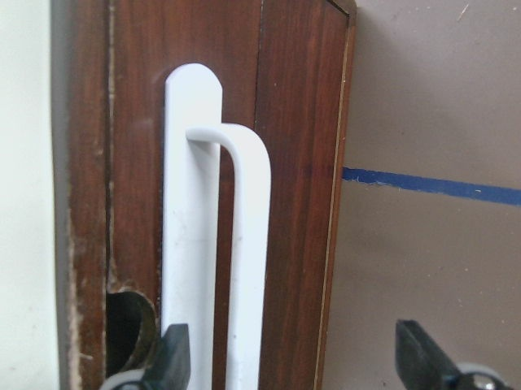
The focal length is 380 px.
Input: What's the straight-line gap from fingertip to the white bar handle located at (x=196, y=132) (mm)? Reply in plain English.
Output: The white bar handle located at (x=196, y=132) is located 92 millimetres from the end effector's fingertips.
